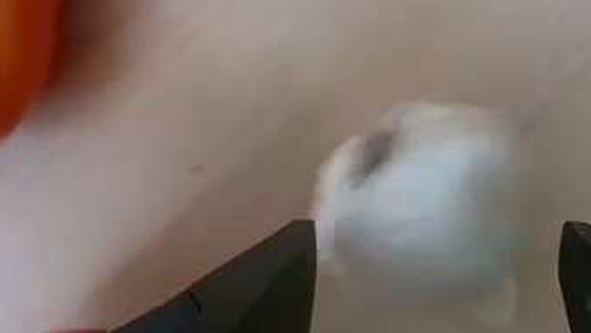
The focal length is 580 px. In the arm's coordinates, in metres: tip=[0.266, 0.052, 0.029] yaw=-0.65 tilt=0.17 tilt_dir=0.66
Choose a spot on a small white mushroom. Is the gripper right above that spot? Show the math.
Small white mushroom: at (428, 207)
Going straight down, the gripper lands at: (403, 201)
Offset right in the image ~ 0.006 m
Offset up in the image ~ -0.002 m
Image right, in the arm's axes = (cos(yaw), sin(yaw)) = (cos(-0.65), sin(-0.65)) = (0.796, -0.605)
Image up, in the arm's axes = (-sin(yaw), cos(yaw)) = (0.605, 0.796)
Move = offset right * image right + offset up * image up = 0.006 * (0.796, -0.605) + (-0.002) * (0.605, 0.796) = (0.004, -0.005) m
New position = tip + move = (0.266, 0.052) + (0.004, -0.005) = (0.270, 0.047) m
Distance to move = sqrt(0.004**2 + (-0.005)**2) = 0.006 m
Lined up (within 0.02 m)? 0.006 < 0.02, so yes
